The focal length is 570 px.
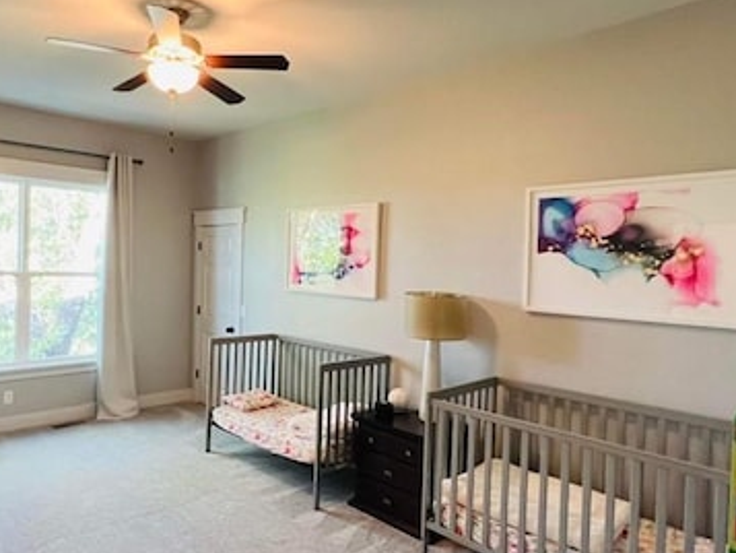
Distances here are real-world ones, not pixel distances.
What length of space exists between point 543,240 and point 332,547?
1.93 m

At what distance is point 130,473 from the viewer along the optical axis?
11.8ft

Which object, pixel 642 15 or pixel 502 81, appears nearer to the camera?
pixel 642 15

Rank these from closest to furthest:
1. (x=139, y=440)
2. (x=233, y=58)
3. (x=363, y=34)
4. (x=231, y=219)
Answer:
(x=233, y=58) < (x=363, y=34) < (x=139, y=440) < (x=231, y=219)

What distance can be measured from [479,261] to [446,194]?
47 centimetres

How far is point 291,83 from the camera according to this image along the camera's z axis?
3.70 m

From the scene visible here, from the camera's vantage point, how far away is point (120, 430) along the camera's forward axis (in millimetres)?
4439

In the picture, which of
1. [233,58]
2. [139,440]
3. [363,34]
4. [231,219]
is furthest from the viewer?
[231,219]

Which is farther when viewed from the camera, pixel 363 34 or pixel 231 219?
pixel 231 219

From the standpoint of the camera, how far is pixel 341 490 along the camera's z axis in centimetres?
369

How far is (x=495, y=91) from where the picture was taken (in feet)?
11.1

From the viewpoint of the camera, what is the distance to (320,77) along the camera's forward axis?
3.58 metres

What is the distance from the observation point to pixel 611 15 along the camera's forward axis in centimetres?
282

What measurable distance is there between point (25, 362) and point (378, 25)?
3.80m

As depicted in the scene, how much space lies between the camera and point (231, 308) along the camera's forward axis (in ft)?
16.9

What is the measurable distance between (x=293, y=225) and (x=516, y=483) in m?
2.50

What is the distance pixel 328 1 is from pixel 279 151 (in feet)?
7.27

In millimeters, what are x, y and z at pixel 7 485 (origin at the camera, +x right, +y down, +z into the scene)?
(-2247, 1305, 3229)

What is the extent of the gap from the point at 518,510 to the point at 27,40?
337cm

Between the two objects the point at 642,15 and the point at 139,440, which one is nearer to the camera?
the point at 642,15

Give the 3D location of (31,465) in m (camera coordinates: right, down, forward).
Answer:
(-2.30, 1.29, 3.57)

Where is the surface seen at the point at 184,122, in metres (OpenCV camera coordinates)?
(-1.61, -1.33, 4.73)

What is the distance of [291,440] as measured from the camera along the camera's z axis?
3.52 metres
